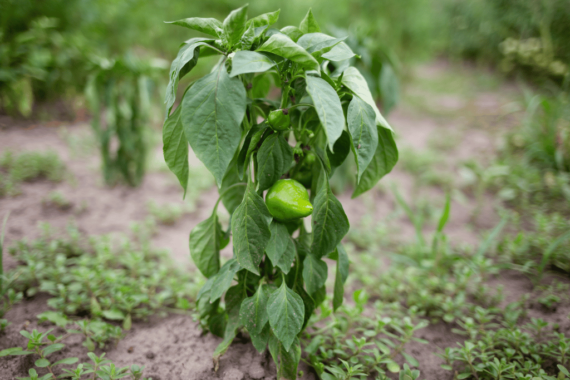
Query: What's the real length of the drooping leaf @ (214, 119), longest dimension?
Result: 127 mm.
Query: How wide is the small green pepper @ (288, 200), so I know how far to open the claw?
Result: 48 mm.
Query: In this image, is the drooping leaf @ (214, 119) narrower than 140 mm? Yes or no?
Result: Yes.
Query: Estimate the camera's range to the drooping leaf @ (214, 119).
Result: 365 mm.
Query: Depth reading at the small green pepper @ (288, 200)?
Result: 377 mm.
